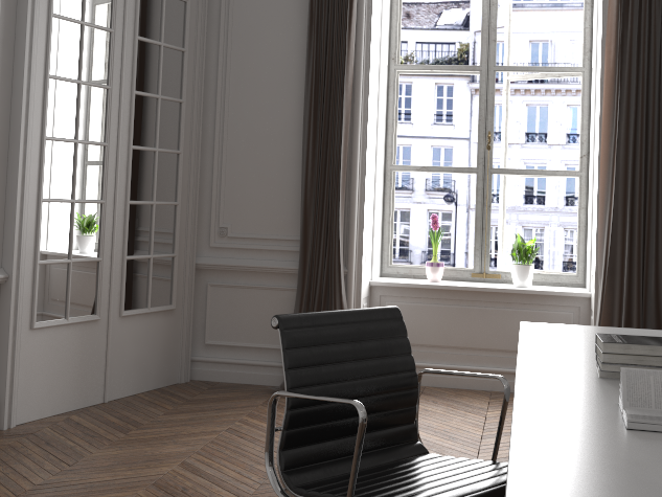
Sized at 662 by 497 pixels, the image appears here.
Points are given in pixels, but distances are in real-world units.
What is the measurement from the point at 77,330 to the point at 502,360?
108 inches

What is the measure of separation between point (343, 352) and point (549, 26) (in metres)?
7.37

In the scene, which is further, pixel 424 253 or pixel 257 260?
pixel 424 253

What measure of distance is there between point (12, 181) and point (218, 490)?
197 centimetres

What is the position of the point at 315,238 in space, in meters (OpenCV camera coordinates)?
(-0.10, -0.07, 6.05)

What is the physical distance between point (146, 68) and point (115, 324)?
1.56m

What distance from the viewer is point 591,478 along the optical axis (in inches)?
66.8

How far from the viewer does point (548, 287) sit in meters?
6.38

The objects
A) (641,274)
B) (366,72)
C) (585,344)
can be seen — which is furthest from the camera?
(366,72)

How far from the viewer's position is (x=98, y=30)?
17.3 feet

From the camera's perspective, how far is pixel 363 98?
6007mm

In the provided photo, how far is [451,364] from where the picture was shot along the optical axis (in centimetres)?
633

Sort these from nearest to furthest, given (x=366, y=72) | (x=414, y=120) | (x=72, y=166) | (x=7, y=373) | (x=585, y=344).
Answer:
(x=585, y=344), (x=7, y=373), (x=72, y=166), (x=366, y=72), (x=414, y=120)

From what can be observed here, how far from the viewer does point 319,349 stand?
99.7 inches

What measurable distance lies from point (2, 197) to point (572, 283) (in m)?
3.77

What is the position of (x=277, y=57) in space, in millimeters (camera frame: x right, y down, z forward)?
(-360, -1284, 6138)

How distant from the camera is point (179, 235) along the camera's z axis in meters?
6.08

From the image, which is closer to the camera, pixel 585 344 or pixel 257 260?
pixel 585 344

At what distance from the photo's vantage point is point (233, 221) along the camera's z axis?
6248 mm

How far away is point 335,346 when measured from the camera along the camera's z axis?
2.57m

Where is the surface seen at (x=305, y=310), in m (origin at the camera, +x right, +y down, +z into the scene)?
(-0.16, 0.39, 6.05)

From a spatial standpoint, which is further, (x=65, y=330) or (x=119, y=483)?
(x=65, y=330)

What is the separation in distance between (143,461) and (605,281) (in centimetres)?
289
